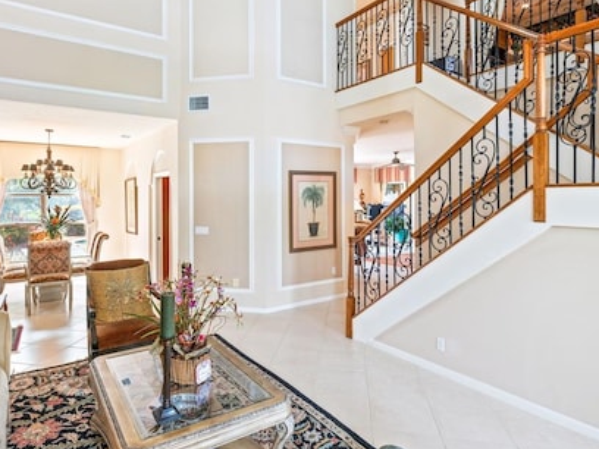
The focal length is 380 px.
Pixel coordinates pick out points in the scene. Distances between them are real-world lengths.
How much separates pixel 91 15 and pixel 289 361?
471 centimetres

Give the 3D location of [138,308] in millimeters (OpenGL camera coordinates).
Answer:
(-1545, -797, -3525)

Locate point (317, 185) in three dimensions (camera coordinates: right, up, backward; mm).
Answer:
(247, 595, -5656)

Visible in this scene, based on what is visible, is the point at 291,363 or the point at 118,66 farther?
the point at 118,66

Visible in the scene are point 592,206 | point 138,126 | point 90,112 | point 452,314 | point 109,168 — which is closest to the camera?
point 592,206

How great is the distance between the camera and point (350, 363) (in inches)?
142

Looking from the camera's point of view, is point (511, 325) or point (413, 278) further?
point (413, 278)

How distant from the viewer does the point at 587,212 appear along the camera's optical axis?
8.32 ft

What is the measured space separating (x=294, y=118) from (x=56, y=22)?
10.5 ft

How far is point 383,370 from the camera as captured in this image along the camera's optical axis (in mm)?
3467

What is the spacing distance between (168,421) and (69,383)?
73.4 inches

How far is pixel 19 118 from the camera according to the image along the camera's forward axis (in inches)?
191

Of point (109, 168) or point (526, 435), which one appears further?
point (109, 168)

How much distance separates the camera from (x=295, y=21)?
5.38m

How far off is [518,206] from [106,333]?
340cm

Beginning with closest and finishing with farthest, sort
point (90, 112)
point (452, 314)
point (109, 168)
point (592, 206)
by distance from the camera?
1. point (592, 206)
2. point (452, 314)
3. point (90, 112)
4. point (109, 168)

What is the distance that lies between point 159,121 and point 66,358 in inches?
128

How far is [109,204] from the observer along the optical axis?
8.32m

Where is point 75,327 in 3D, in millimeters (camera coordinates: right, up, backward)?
(-2707, -1237, -4400)

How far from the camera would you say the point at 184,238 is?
530cm

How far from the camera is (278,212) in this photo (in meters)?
5.28

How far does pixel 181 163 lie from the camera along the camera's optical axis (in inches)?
207

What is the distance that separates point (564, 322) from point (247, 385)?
213 cm
